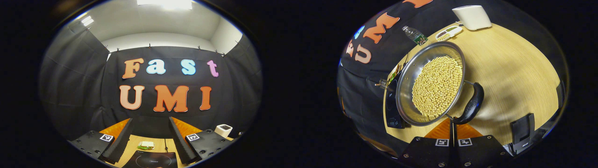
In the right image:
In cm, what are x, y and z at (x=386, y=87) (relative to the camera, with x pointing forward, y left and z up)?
(58.2, 60.7, -4.2)

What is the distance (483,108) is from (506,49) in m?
0.19

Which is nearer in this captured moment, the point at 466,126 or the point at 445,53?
the point at 466,126

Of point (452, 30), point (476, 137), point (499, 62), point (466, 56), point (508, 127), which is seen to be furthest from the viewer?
point (452, 30)

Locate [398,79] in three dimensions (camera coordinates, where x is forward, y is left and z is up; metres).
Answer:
(0.247, 0.183, 0.019)

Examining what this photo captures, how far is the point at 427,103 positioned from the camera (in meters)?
0.20

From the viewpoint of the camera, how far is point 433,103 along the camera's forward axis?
19.2 centimetres

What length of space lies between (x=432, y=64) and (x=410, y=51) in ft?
1.64

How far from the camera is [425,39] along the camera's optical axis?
0.31 m

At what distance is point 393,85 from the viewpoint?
36.2 cm

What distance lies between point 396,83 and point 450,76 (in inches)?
12.18

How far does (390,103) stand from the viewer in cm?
32.0

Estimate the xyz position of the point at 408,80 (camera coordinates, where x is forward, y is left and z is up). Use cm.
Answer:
(26.7, 15.2, 1.6)

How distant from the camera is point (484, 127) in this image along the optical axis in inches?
4.76

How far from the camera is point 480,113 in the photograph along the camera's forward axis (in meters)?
0.14

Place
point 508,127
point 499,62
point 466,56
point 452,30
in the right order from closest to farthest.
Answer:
point 508,127 → point 499,62 → point 466,56 → point 452,30

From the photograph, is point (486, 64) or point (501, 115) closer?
point (501, 115)

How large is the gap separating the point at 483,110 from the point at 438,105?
0.10 m

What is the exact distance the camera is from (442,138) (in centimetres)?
7.2

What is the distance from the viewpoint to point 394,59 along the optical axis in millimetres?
641

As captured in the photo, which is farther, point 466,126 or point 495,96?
point 495,96

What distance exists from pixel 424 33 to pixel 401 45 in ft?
0.82

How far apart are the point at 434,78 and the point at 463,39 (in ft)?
0.70
